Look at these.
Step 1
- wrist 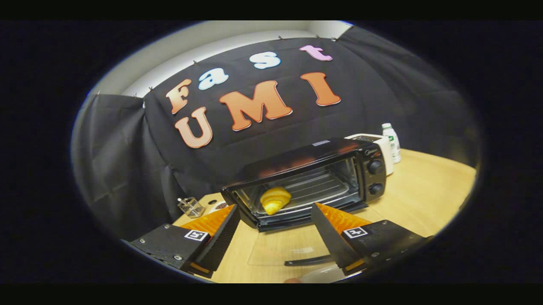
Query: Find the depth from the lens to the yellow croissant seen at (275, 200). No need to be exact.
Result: 294 mm
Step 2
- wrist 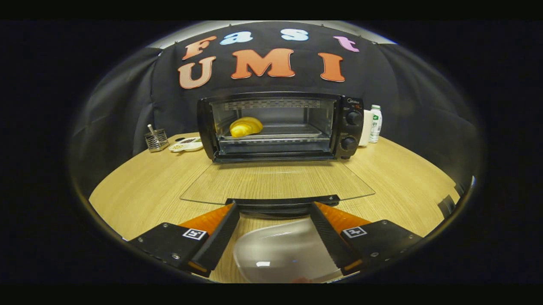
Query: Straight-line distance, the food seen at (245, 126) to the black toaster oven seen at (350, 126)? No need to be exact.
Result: 221 mm
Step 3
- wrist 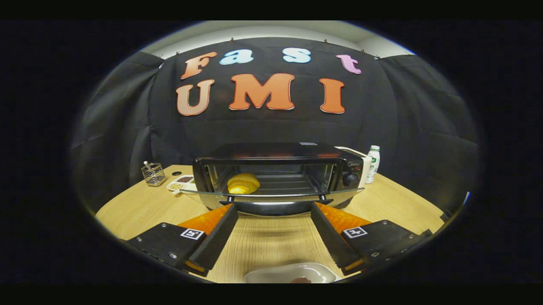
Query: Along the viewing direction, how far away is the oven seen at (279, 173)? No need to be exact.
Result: 465 mm
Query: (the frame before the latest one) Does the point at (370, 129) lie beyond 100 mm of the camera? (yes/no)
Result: yes
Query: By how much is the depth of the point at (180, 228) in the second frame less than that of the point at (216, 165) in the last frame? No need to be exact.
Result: 192 mm
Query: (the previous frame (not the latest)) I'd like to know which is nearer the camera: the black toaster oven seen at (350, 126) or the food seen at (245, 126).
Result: the black toaster oven
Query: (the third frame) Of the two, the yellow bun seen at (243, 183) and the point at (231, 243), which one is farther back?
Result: the yellow bun seen at (243, 183)
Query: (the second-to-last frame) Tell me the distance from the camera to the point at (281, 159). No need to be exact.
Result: 309 mm
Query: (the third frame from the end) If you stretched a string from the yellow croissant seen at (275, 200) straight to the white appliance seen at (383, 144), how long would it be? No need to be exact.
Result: 341 mm
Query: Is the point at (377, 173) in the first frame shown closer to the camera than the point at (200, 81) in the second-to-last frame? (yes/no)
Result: yes
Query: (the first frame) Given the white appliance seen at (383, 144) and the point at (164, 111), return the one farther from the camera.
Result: the point at (164, 111)
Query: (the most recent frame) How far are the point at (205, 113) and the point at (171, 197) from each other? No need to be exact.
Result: 684 mm
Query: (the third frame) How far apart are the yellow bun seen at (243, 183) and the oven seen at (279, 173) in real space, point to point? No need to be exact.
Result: 186 mm
